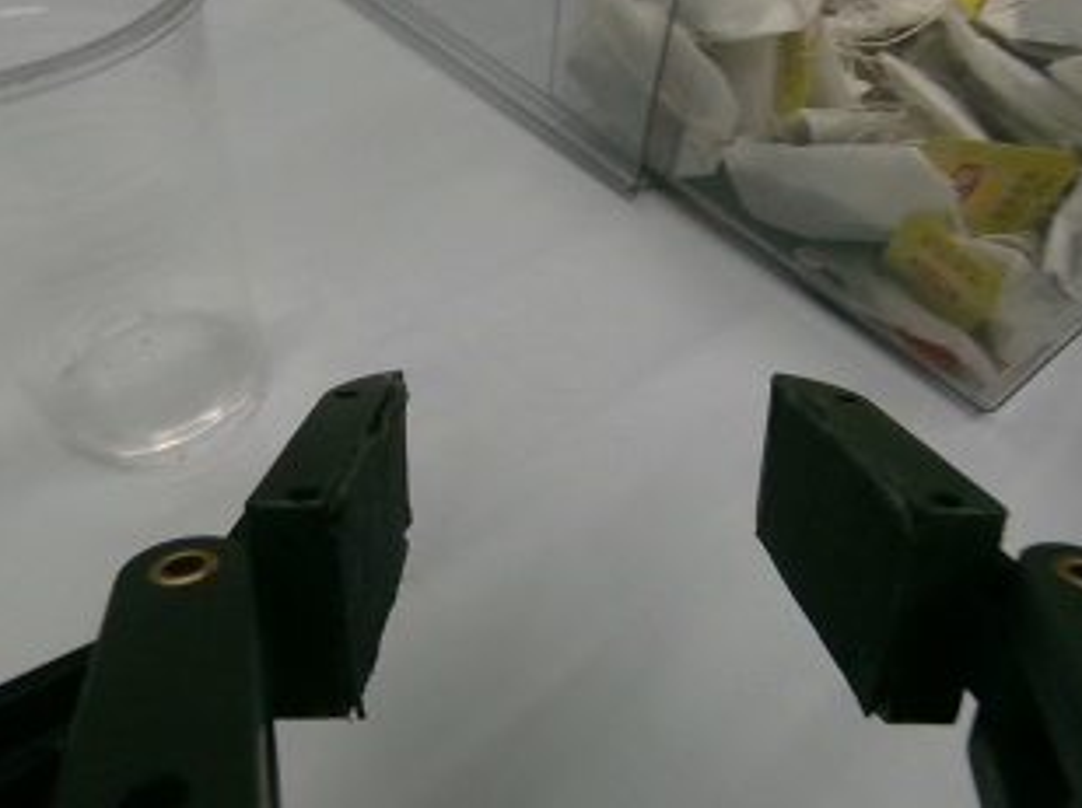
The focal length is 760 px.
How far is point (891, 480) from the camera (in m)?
0.073
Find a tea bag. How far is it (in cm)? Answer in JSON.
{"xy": [835, 190], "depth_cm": 18.5}
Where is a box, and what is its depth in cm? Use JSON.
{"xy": [957, 134], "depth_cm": 16.7}
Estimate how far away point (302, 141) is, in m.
0.247
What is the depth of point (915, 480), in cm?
7.3
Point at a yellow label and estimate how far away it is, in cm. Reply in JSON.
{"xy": [1010, 176], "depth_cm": 16.2}
